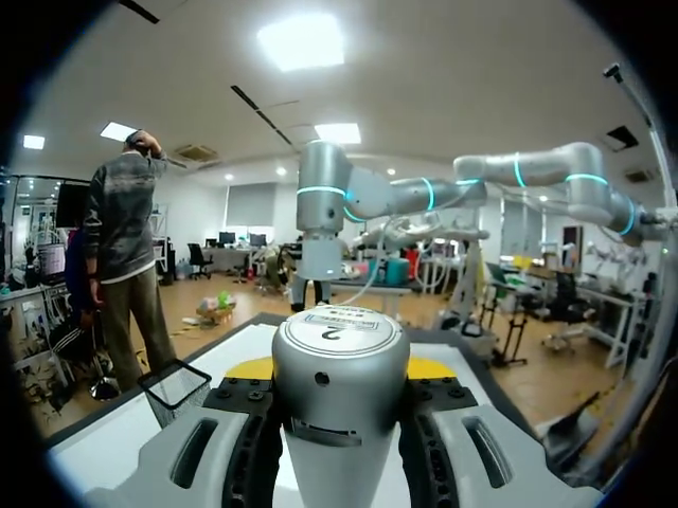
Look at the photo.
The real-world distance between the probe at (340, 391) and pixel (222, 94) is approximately 2.84 metres.
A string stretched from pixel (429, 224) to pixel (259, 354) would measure 1.29 metres.
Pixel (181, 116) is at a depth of 1.88 metres.
